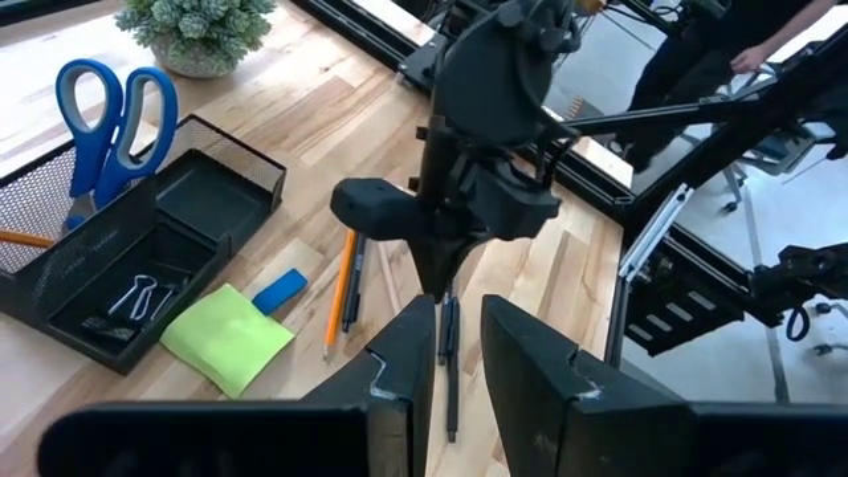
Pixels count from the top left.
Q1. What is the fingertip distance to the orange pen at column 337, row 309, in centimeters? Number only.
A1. 30.6

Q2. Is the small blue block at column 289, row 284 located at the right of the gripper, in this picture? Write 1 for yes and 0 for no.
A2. 0

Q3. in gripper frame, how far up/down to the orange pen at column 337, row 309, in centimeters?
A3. down by 13.9

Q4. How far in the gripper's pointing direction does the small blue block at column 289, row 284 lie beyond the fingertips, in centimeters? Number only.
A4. 25.7

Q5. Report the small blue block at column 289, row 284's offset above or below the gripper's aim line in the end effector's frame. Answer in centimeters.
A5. down by 11.4

